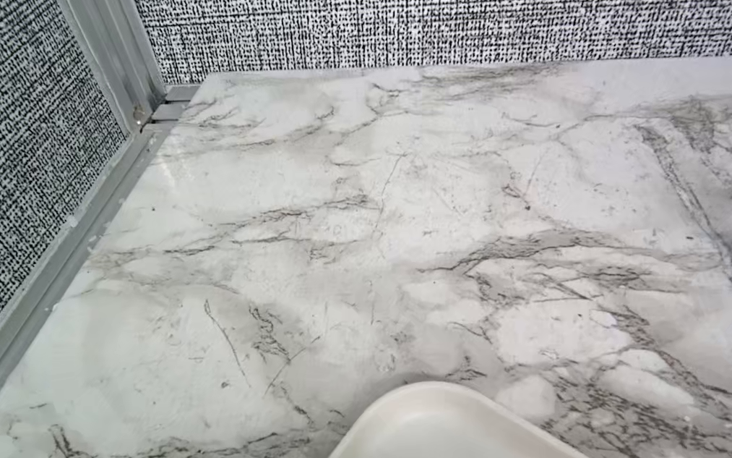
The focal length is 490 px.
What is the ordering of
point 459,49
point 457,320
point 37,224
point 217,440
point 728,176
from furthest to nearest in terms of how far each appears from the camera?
point 459,49
point 37,224
point 728,176
point 457,320
point 217,440

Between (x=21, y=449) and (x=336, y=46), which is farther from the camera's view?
(x=336, y=46)

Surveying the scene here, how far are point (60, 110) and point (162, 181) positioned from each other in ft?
0.420

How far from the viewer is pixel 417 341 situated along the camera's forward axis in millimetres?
218

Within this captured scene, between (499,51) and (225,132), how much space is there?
23.3 cm

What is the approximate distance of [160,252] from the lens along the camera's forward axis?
0.275 metres

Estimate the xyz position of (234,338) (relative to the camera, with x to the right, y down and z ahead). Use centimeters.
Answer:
(-6.3, 5.0, 22.5)

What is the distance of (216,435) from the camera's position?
18.9 centimetres

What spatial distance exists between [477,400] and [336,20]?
1.130 feet

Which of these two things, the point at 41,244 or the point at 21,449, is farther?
the point at 41,244

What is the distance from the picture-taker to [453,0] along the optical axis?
0.420 m

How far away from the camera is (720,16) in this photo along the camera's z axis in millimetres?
393

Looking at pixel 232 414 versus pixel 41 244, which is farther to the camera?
pixel 41 244

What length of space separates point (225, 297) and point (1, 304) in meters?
0.198

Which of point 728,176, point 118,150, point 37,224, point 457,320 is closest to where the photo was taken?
point 457,320

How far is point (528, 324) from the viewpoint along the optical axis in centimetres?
22.1

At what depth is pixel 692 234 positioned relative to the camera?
0.827 ft

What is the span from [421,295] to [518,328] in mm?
47

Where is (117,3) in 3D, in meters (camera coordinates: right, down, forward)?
(-0.212, -0.176, 0.429)

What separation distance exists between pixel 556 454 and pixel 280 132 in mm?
260

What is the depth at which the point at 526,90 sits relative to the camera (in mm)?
358

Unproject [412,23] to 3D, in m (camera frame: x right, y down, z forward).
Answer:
(0.038, -0.156, 0.430)

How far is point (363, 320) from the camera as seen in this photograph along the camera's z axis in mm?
228
